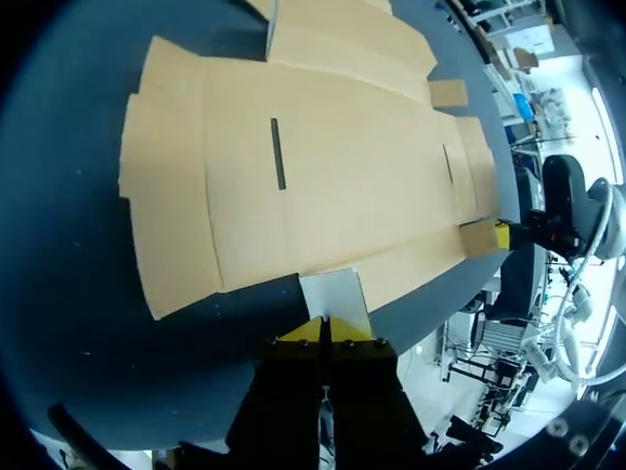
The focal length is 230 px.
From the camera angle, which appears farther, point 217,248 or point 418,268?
point 418,268

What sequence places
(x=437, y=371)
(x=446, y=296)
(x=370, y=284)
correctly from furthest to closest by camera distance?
(x=437, y=371), (x=446, y=296), (x=370, y=284)

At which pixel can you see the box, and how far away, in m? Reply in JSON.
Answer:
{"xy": [326, 155], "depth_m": 0.138}

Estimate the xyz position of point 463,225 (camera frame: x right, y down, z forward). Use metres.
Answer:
(0.169, -0.011, 0.218)

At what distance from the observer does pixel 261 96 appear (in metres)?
0.117

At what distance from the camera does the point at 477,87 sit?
338 mm

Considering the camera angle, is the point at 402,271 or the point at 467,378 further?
the point at 467,378

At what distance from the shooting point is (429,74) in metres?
0.217

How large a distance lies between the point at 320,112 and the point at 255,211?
0.080 metres

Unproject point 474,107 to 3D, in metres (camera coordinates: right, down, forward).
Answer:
(0.299, -0.243, 0.297)

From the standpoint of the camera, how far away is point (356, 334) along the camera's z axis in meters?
0.090

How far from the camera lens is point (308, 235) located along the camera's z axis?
0.131m

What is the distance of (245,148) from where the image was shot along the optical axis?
0.113 meters

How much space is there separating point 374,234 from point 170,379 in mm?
160

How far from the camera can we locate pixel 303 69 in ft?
0.428

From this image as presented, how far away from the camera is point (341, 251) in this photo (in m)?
0.141

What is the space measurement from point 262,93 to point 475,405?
17.083 feet

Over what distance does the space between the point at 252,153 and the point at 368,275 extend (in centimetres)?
10.7
